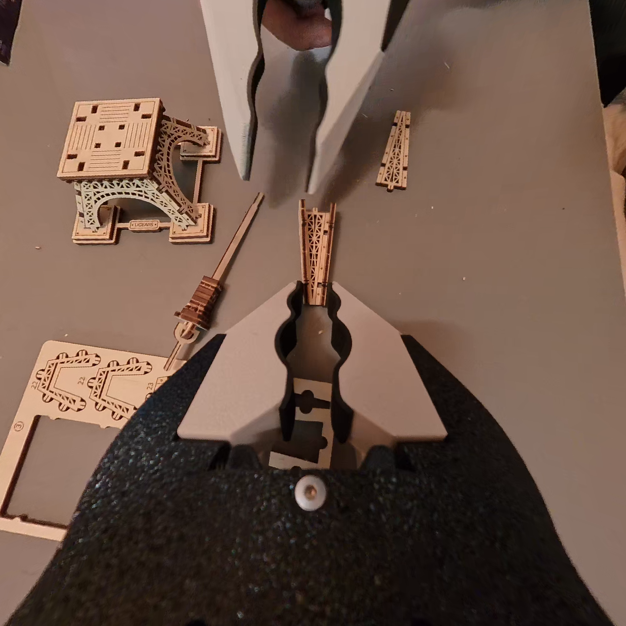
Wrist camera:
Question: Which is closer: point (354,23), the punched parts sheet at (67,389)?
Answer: point (354,23)

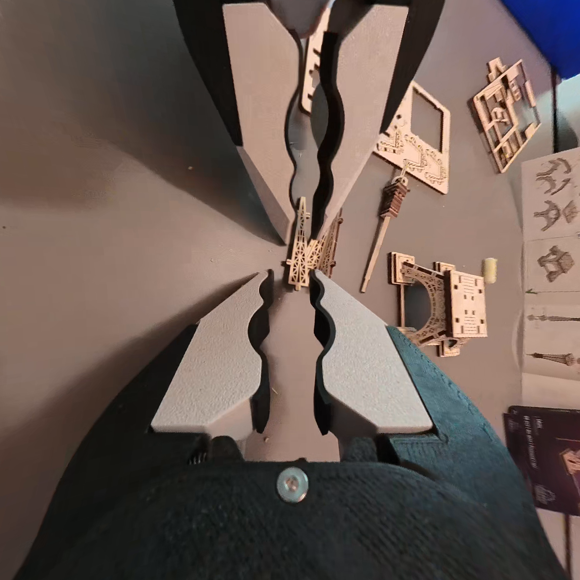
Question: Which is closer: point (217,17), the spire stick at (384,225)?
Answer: point (217,17)

